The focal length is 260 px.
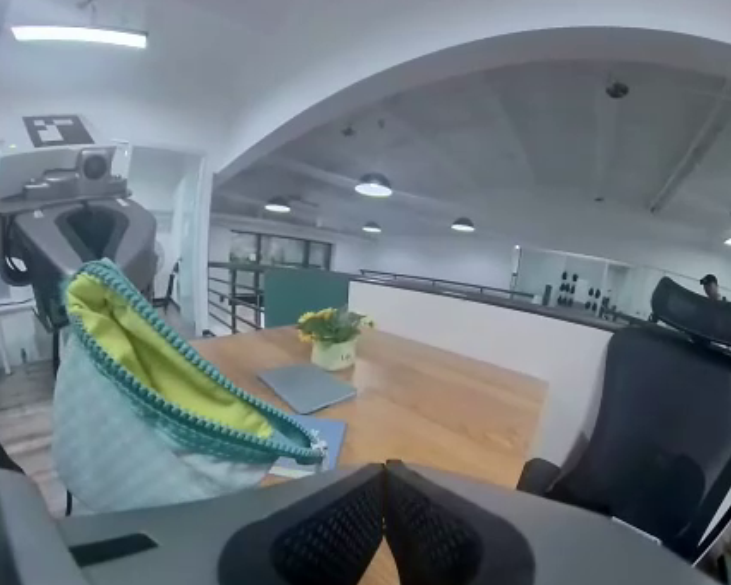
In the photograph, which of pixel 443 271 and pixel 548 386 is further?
pixel 443 271

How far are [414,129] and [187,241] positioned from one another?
11.360ft

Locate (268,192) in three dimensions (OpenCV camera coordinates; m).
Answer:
(-1.857, -1.936, 4.835)

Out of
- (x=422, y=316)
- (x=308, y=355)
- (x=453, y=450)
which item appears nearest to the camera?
(x=453, y=450)

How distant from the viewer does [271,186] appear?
189.18 inches

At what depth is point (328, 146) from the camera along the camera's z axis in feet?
13.287

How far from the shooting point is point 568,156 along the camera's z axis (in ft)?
10.424

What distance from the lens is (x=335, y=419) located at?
0.457m

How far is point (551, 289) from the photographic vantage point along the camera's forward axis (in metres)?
5.047

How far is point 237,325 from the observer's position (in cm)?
287.6

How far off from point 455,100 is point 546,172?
2206 millimetres

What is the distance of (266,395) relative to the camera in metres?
0.523

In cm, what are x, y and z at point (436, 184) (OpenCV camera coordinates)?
(135.1, -214.2, 487.4)

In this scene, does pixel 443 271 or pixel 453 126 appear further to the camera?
pixel 443 271

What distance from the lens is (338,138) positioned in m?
3.826

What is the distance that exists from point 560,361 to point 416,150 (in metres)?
4.203

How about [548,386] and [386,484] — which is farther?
[548,386]

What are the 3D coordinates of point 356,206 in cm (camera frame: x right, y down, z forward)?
(-22.1, -191.8, 576.8)

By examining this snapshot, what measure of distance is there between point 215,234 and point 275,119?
11.283 feet

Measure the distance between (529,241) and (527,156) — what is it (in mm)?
1848

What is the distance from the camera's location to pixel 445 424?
17.84 inches

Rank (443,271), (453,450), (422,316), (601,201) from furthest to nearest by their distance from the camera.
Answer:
1. (443,271)
2. (601,201)
3. (422,316)
4. (453,450)

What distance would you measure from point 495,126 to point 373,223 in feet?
10.618
